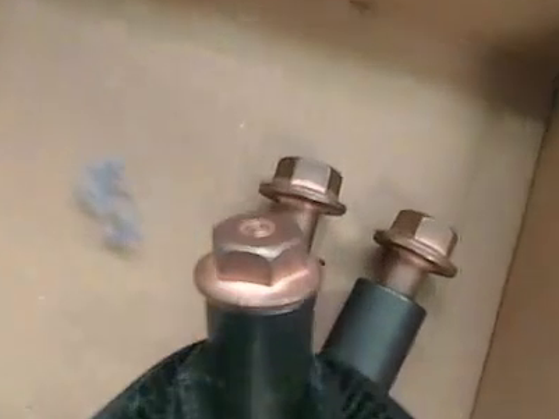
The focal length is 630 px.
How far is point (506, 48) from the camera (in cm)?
15.9
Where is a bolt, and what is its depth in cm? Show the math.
Position in the image: (304, 187)
Opposite edges: (278, 164), (329, 215)
Apparent size = sqrt((329 - 278)^2 + (215 - 164)^2) = 72 px
True size: about 1.7 cm
Distance = focal length * true size / apparent size = 630 * 1.7 / 72 = 14.9 cm
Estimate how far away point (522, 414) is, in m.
0.13
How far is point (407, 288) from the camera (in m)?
0.14
